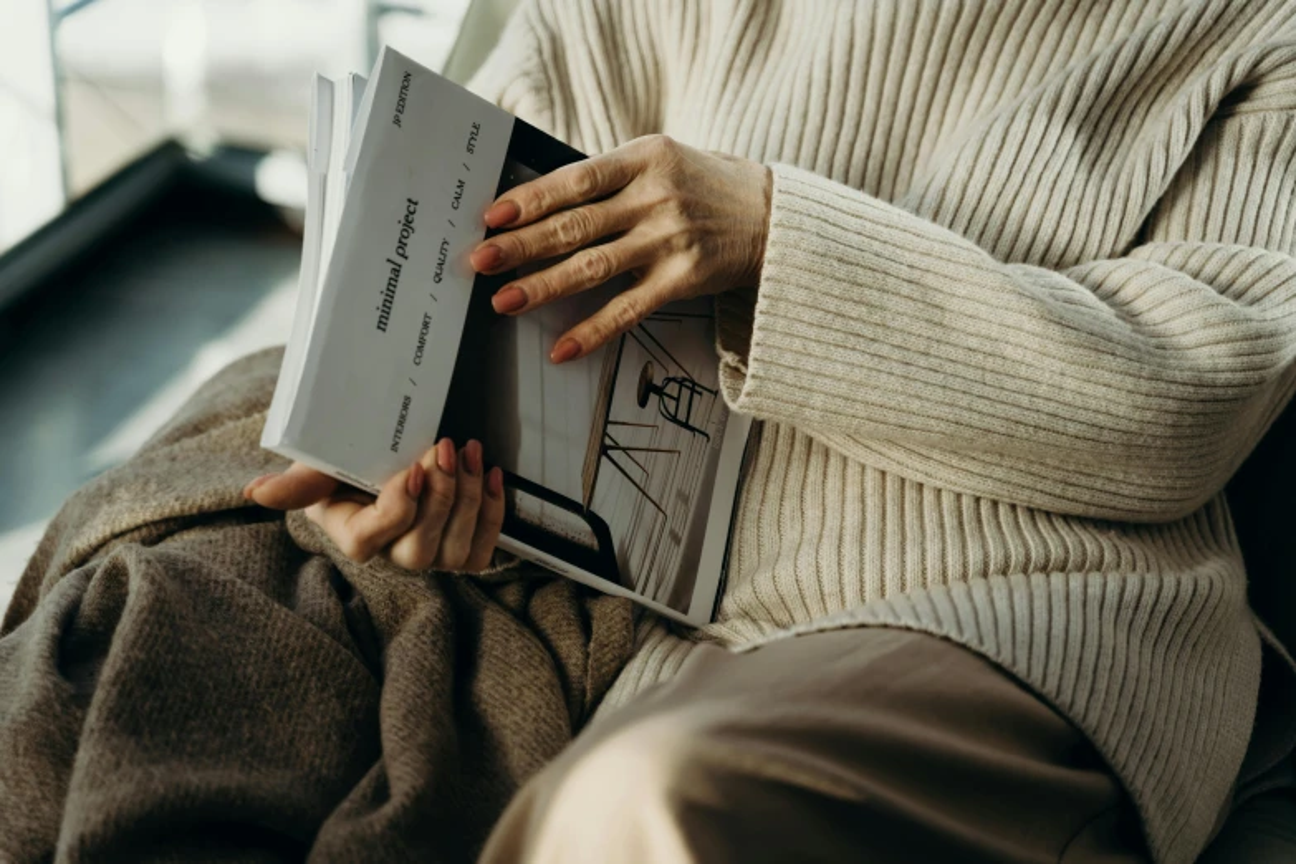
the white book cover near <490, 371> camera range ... 89.8 centimetres
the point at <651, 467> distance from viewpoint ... 99.0 centimetres
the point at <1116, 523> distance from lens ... 102.1 centimetres
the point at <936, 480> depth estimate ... 99.1 centimetres
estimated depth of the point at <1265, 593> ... 113.2 centimetres
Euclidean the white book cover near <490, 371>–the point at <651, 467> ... 13.4 centimetres
